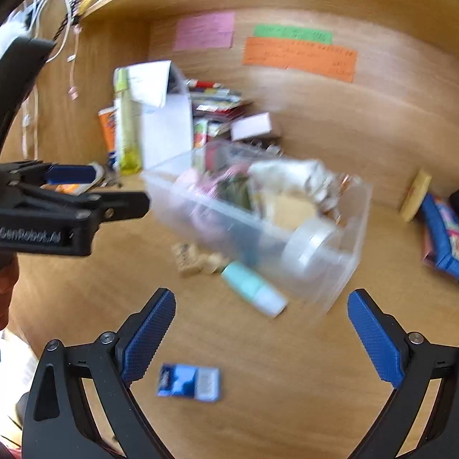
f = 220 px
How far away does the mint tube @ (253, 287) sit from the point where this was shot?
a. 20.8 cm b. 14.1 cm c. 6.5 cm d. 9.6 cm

a

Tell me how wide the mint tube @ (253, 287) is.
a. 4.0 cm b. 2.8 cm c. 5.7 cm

b

